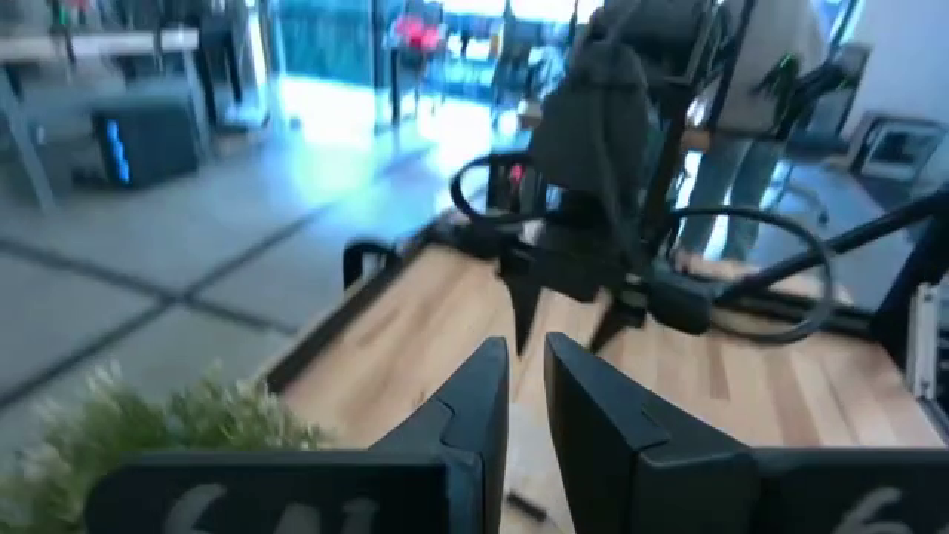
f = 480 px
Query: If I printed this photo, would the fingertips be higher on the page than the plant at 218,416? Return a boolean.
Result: true
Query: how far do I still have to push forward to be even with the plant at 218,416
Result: about 11 centimeters
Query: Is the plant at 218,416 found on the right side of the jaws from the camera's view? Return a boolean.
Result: false
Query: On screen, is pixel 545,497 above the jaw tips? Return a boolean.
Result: false
